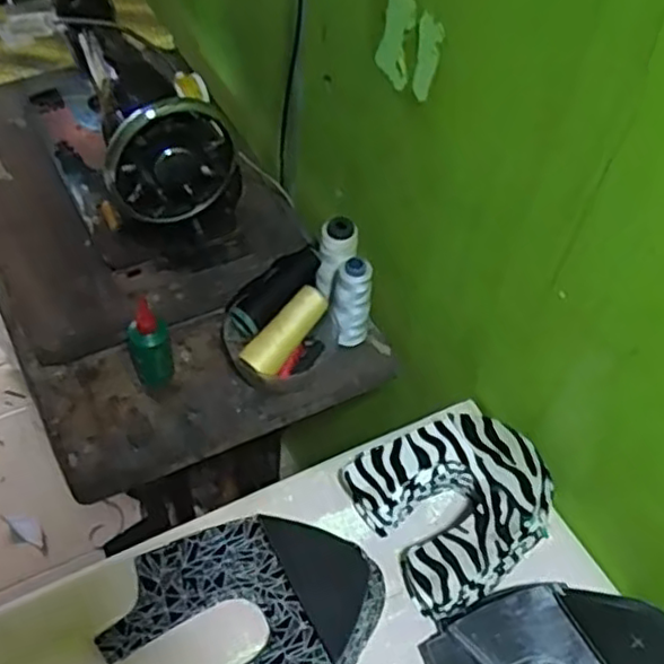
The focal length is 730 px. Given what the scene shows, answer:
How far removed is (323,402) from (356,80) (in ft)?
1.218

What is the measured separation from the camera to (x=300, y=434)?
48.88 inches

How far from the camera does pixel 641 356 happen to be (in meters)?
0.565

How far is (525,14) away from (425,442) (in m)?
0.361

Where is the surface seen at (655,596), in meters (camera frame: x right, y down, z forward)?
(0.283, 0.234, 0.629)

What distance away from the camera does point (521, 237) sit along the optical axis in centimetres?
66.7

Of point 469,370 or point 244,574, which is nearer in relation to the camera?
point 244,574

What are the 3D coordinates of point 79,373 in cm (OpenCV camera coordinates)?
(-27.7, 4.7, 78.9)

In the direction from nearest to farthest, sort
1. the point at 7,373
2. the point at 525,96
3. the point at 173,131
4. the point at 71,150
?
the point at 525,96 < the point at 173,131 < the point at 71,150 < the point at 7,373

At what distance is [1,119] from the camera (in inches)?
40.63

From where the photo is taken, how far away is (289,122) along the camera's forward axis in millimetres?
915

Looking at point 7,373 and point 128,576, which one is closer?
point 128,576

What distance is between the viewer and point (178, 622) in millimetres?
613

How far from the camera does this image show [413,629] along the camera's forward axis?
25.51 inches

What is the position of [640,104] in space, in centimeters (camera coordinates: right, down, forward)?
(19.9, -14.4, 50.3)

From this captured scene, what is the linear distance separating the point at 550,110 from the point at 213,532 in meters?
0.443

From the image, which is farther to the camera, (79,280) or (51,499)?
(51,499)

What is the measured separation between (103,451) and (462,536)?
14.68 inches

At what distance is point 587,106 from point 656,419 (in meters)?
0.239

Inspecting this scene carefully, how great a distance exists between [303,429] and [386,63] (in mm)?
659

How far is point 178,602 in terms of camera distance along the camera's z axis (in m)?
0.617

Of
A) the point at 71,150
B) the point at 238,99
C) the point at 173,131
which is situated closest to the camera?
the point at 173,131

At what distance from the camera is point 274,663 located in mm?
582
